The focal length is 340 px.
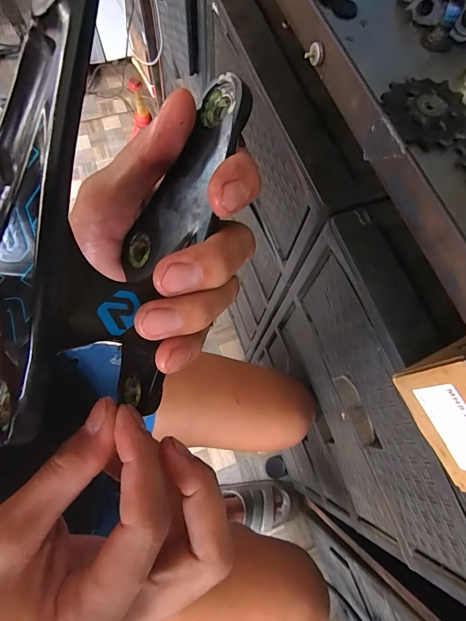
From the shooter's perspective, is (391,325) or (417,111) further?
(391,325)

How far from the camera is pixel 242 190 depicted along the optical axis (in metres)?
0.14

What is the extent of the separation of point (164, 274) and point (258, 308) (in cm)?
57.9

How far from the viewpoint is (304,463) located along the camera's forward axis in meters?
0.75

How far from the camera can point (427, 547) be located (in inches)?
12.95

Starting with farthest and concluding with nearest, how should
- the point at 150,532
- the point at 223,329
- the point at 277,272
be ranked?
1. the point at 223,329
2. the point at 277,272
3. the point at 150,532

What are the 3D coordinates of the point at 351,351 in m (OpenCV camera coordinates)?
(0.123, 0.043, 0.352)

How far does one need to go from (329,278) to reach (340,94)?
185mm

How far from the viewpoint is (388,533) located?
1.349 ft

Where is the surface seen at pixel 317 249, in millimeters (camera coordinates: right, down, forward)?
(91, -64, 367)

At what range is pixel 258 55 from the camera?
392mm

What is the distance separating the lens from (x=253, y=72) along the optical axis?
391mm

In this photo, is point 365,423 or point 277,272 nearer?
point 365,423

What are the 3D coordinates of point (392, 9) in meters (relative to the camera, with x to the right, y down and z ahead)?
(0.114, -0.215, 0.251)

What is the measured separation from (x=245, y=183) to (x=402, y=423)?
27.0 centimetres

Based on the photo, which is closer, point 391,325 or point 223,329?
point 391,325

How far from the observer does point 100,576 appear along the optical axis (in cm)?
12.1

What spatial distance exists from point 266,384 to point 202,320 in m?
0.36

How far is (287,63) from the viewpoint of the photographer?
391 mm

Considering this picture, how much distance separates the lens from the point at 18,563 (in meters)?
0.13

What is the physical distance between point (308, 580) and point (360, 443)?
0.19 m

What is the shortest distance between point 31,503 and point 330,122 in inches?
15.16

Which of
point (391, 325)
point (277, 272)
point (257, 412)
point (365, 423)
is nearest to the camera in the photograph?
point (391, 325)
